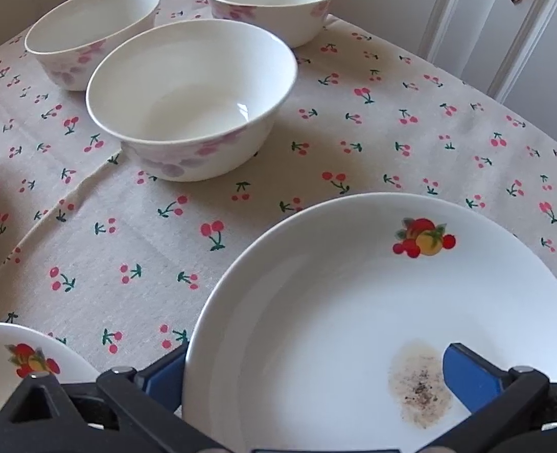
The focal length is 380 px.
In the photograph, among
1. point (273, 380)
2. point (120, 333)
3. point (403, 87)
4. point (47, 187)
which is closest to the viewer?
point (273, 380)

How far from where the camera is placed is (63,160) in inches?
8.58

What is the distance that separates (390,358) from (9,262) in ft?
0.679

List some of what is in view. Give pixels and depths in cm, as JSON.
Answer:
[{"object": "cherry-print cloth", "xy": [381, 128], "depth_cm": 24.2}]

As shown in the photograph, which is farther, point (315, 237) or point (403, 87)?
point (403, 87)

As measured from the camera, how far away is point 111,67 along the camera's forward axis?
18.8 cm

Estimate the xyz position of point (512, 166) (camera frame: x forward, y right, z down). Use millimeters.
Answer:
(233, 165, -46)

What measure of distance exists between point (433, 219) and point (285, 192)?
3.23 inches

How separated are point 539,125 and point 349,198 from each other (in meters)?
0.634

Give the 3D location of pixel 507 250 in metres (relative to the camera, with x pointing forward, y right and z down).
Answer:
(0.155, 0.107, 0.010)

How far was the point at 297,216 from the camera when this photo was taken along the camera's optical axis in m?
0.156

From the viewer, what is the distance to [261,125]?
0.174 metres

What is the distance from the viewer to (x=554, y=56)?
0.466 m

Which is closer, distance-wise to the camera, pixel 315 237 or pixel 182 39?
pixel 315 237

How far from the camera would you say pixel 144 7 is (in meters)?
0.258

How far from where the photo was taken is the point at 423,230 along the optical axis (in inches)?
6.54

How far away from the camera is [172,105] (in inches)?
9.06

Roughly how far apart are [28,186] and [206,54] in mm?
141
